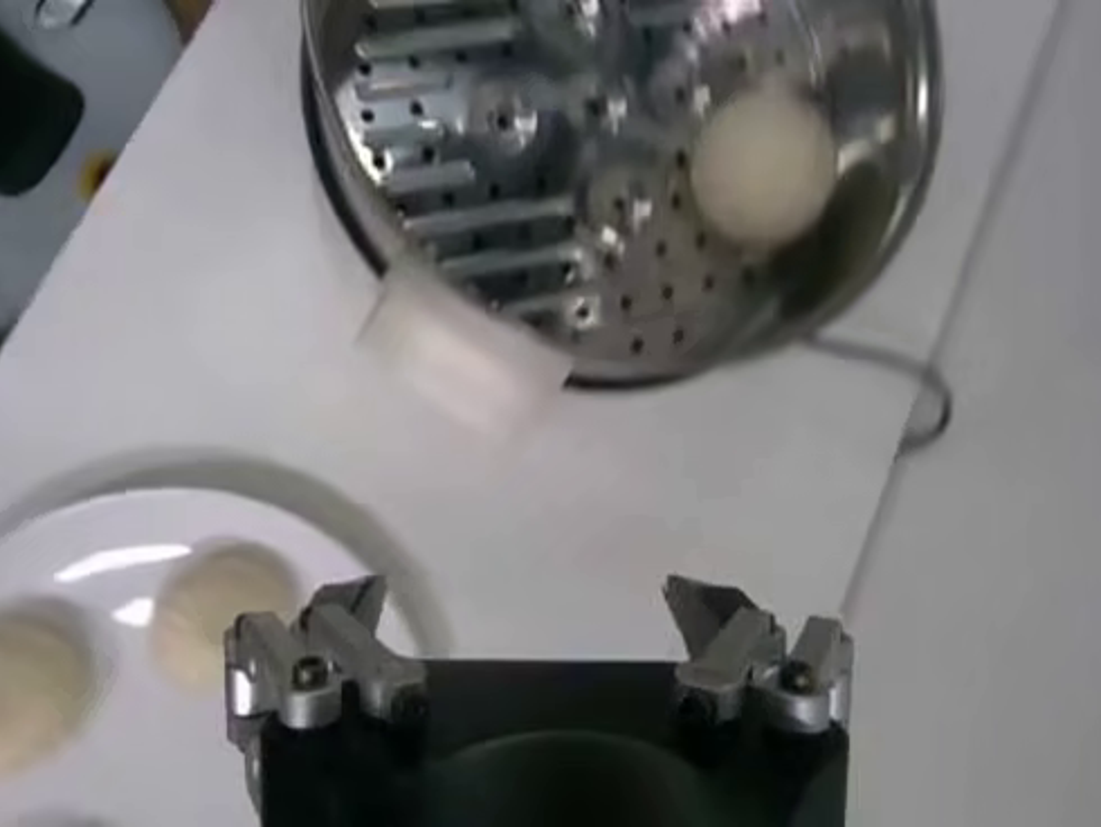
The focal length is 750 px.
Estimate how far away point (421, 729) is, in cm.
14.2
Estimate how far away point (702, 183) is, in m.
0.380
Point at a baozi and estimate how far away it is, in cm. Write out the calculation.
Position in the image: (762, 156)
Edge pixels: (718, 108), (809, 225)
Span in the image = sqrt((809 - 718)**2 + (225 - 108)**2) = 148 px
True span ~ 7.5 cm
Distance = focal length * true span / span in the image = 750 * 7.5 / 148 = 38.0 cm
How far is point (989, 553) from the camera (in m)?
0.466
